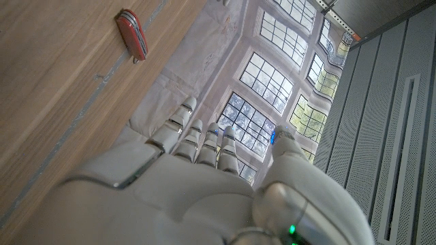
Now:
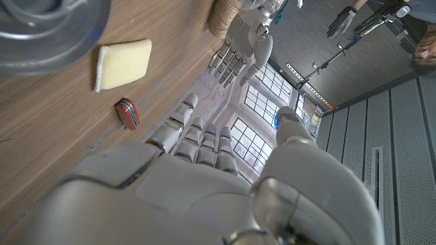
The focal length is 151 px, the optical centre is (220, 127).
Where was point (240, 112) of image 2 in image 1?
[255, 45]
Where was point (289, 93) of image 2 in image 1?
[313, 18]
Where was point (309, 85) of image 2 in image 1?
[333, 13]
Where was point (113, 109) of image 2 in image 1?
[115, 26]
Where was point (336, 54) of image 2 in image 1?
out of view
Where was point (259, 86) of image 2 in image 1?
[276, 11]
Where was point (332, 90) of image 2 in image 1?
[362, 15]
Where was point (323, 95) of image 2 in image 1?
[350, 24]
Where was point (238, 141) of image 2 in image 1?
[256, 79]
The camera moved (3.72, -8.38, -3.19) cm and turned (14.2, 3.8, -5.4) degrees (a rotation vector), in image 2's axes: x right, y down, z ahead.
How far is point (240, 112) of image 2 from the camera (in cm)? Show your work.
Same point in image 1: (255, 45)
Lens distortion: small, but non-square pixels can throw off triangulation
Depth by eye ≈ 87.8 cm
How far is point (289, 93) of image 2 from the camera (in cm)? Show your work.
Same point in image 1: (313, 18)
Lens distortion: small, but non-square pixels can throw off triangulation
Depth by eye ≈ 112.5 cm
